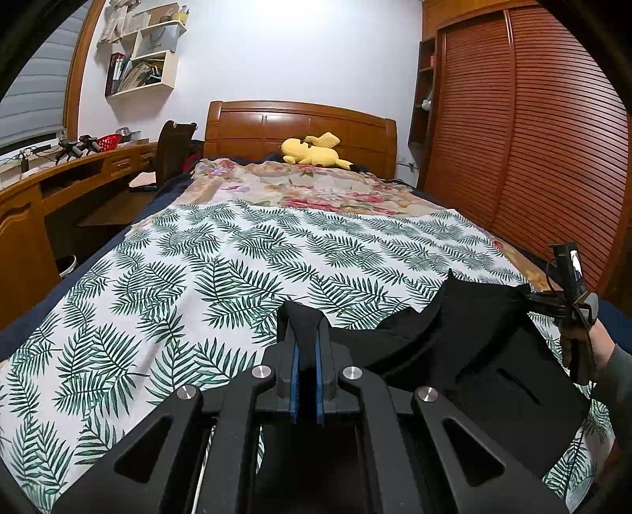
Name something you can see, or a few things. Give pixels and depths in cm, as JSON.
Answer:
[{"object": "wooden headboard", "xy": [257, 126], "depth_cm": 138.9}, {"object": "palm-leaf sheet", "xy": [221, 269], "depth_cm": 41.7}]

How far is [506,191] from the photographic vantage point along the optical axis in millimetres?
782

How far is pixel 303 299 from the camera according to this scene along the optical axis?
15.69 inches

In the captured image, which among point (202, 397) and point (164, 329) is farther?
point (164, 329)

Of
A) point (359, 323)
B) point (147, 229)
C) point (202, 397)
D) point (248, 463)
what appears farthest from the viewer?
point (147, 229)

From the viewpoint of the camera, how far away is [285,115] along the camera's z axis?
54.74 inches

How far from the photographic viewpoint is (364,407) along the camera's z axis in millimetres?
61

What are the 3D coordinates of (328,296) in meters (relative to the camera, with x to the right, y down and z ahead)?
(0.031, 0.051, 0.412)

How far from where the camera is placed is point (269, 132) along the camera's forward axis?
1414mm

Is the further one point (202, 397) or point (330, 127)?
point (330, 127)

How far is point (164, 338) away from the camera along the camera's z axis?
0.866 ft

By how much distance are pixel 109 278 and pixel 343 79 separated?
1792 millimetres

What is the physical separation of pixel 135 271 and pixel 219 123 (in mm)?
1369

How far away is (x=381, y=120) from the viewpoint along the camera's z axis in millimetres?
1510

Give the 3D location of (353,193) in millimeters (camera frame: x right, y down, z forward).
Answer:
(212, -356, 1149)

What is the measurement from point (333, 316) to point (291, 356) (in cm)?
28.7

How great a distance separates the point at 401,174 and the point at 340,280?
162.5 centimetres

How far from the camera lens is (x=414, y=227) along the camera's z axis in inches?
30.68
